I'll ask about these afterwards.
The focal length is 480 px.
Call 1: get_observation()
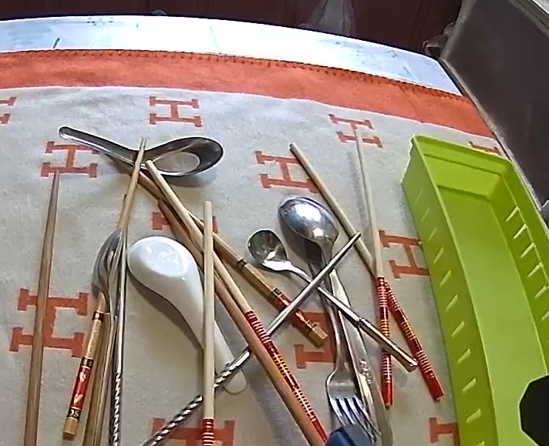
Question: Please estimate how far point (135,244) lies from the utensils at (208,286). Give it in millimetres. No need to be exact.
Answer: 63 mm

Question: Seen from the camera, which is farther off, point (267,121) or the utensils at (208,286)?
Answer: point (267,121)

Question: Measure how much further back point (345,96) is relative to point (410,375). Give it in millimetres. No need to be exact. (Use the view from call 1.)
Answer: 203 mm

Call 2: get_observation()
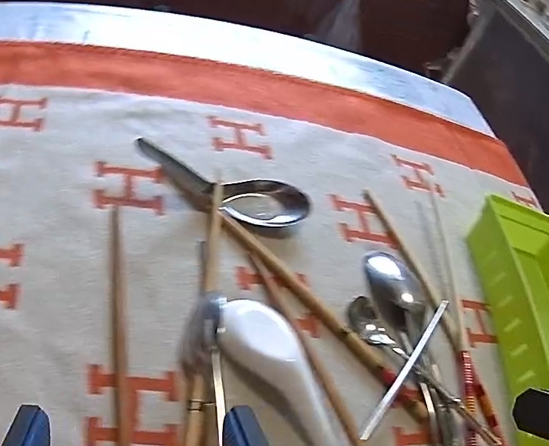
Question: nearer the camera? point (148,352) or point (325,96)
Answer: point (148,352)

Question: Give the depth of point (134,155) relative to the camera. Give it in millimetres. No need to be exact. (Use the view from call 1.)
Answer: 356 mm

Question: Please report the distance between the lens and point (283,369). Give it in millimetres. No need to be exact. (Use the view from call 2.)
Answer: 237 mm

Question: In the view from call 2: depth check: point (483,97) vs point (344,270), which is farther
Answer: point (483,97)

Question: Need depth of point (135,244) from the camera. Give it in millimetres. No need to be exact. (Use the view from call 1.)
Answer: 307 mm

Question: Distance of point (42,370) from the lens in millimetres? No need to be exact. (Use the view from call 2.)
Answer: 204 mm

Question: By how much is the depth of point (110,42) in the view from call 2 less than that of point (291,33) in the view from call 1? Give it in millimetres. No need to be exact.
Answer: 166 mm

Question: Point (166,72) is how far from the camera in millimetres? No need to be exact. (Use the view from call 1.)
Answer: 460 mm

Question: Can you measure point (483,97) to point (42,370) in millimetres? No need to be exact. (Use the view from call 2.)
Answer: 1149 mm

